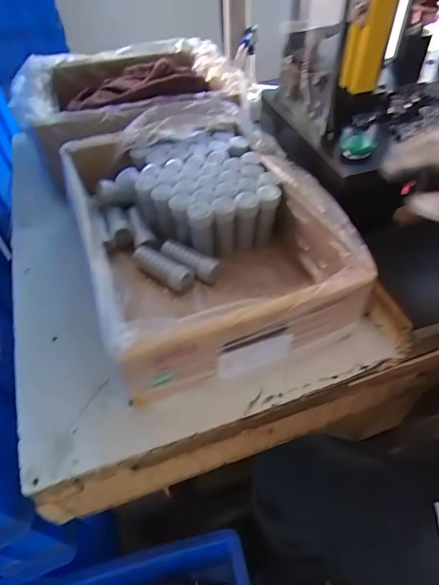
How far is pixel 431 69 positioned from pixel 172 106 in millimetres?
391

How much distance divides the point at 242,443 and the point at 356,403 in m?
0.150

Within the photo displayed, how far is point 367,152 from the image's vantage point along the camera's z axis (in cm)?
47.3

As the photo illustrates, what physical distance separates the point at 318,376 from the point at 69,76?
63.2 centimetres

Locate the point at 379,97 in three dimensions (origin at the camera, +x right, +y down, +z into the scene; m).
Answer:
(0.217, -0.264, 0.530)

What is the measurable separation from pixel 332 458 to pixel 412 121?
453mm

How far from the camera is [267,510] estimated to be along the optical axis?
54.1cm

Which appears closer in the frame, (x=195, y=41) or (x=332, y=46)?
(x=332, y=46)

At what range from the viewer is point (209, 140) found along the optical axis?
1.863 ft

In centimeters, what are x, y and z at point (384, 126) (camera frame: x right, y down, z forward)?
(21.8, -21.9, 51.6)

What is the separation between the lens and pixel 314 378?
1.382 feet

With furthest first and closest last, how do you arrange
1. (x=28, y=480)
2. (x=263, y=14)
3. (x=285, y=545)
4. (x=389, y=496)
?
(x=263, y=14)
(x=285, y=545)
(x=389, y=496)
(x=28, y=480)

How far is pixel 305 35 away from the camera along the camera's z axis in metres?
0.787

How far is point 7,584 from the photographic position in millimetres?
538

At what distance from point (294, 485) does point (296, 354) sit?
21.9cm

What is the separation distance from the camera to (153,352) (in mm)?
330

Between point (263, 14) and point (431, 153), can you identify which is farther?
point (263, 14)

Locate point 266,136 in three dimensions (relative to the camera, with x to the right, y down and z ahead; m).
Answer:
(0.070, -0.230, 0.576)

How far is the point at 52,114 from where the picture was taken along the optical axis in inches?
21.70

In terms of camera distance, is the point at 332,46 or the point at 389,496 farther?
the point at 332,46

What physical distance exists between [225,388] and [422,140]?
323mm

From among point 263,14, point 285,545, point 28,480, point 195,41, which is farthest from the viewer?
point 263,14

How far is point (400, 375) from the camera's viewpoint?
470 mm
